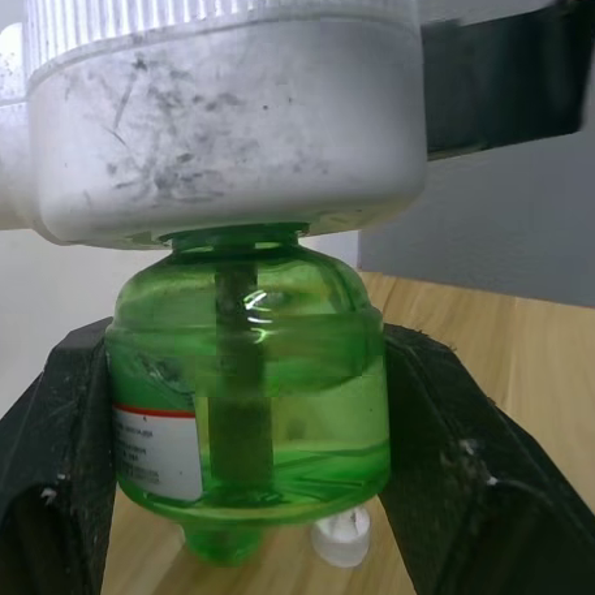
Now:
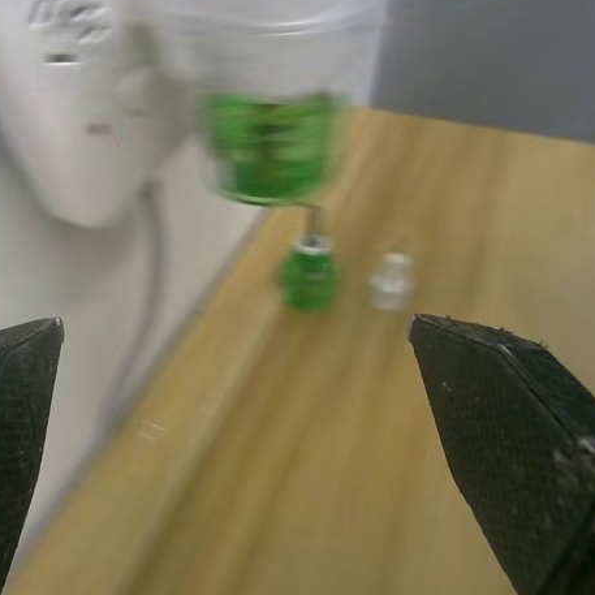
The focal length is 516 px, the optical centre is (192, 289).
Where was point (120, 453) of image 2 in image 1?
out of view
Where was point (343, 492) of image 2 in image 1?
out of view
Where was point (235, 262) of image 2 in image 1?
hidden
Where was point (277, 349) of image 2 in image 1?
out of view
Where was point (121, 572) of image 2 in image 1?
out of view
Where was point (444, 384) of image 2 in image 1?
on the gripper
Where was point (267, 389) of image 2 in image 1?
out of view
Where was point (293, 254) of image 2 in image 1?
hidden
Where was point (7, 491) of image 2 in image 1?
on the gripper
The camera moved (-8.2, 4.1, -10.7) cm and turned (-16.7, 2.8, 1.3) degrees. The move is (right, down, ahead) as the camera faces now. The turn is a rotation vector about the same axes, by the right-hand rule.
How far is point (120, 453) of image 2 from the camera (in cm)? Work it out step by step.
Match in image 1: out of view, so can't triangulate
Estimated depth ≈ 33.5 cm
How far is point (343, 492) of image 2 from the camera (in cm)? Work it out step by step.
Match in image 1: out of view, so can't triangulate
Estimated depth ≈ 29.5 cm
